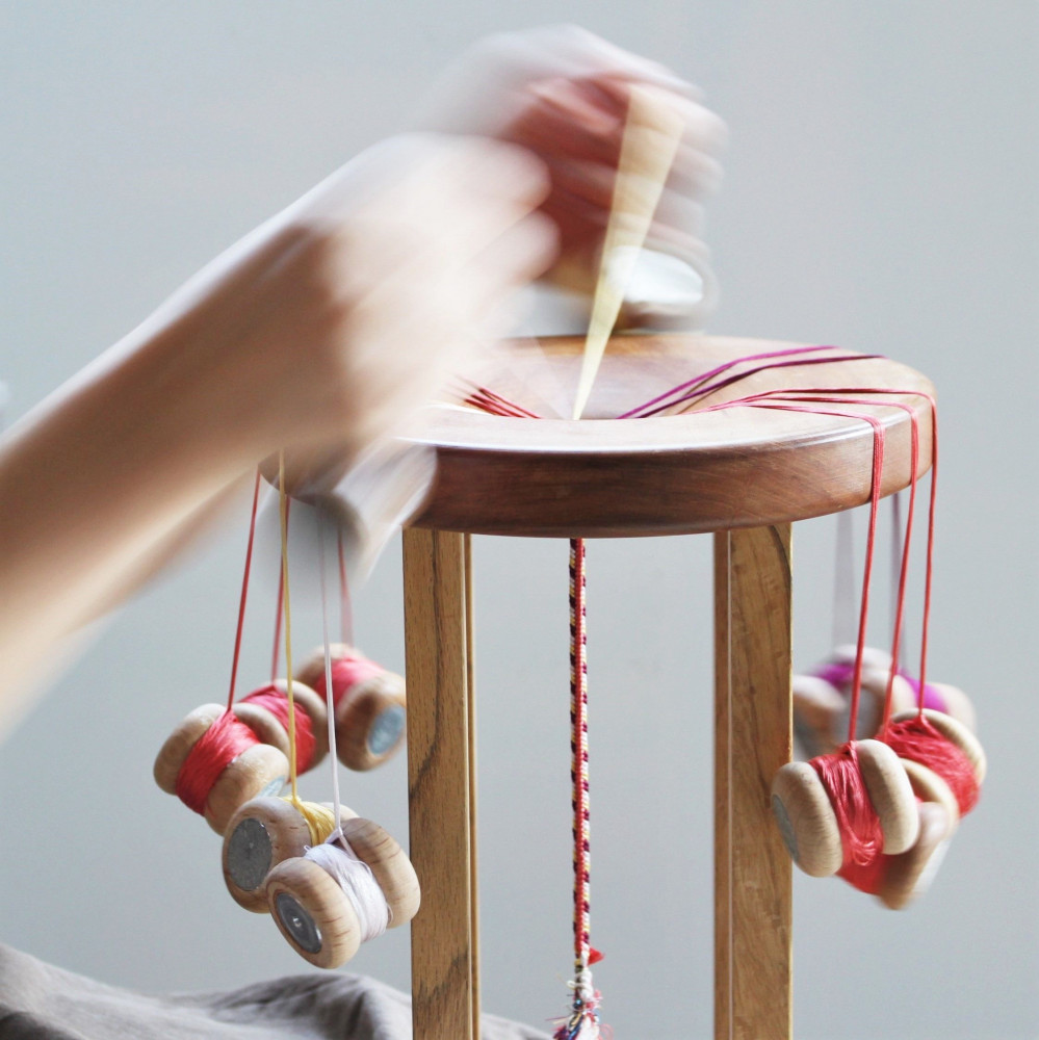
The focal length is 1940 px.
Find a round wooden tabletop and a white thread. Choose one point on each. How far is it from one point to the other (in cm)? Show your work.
Round wooden tabletop: at (663, 446), depth ≈ 66.0 cm
White thread: at (327, 671), depth ≈ 71.7 cm
Difference in the image plane ≈ 14.5 cm
Depth difference = 71.7 - 66.0 = 5.7 cm
Straight-line distance = √(difference in the image plane² + depth difference²) = √(14.5² + 5.7²) = 15.6 cm
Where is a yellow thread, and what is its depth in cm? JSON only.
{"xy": [287, 620], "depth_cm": 70.1}
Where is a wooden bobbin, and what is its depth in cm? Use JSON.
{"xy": [328, 902], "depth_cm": 70.2}
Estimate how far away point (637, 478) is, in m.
0.655
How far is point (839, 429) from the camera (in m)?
0.690
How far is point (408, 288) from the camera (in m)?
0.443
